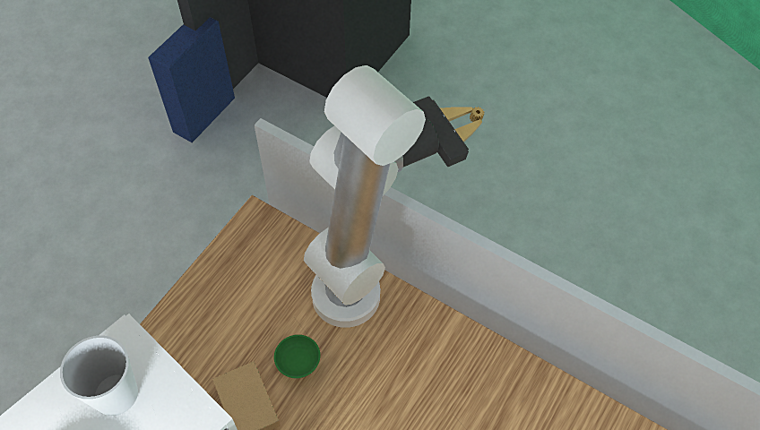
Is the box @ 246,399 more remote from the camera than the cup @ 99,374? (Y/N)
Y
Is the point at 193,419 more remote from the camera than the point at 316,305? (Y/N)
N
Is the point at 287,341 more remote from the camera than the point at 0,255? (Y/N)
N
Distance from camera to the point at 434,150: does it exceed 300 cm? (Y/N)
N
